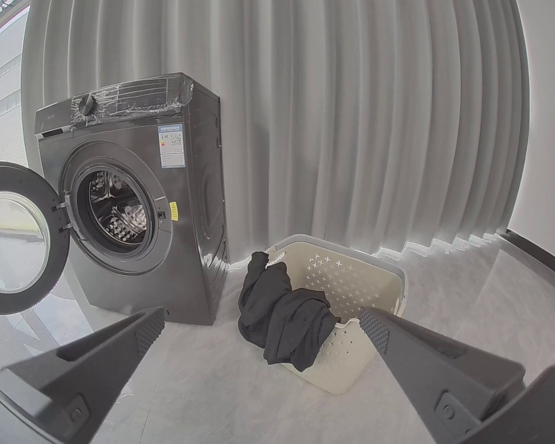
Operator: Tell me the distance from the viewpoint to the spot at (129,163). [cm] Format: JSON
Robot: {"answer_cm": 48.5}
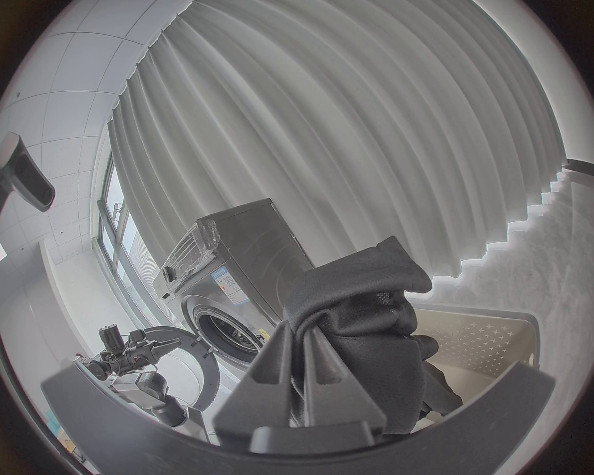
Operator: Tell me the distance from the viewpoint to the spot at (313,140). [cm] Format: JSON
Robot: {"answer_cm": 64.1}
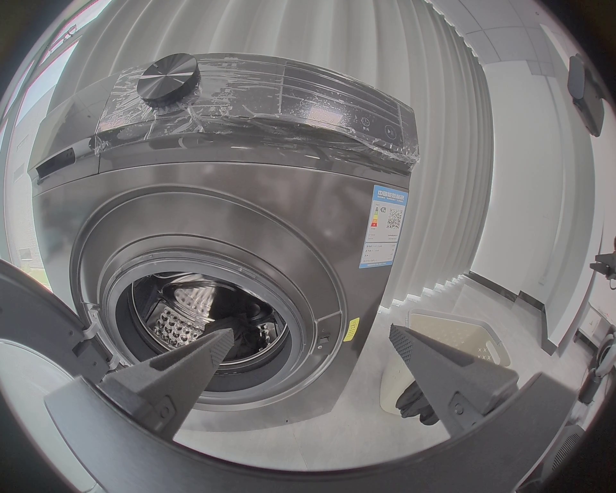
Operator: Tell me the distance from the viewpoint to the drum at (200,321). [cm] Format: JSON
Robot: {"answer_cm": 47.5}
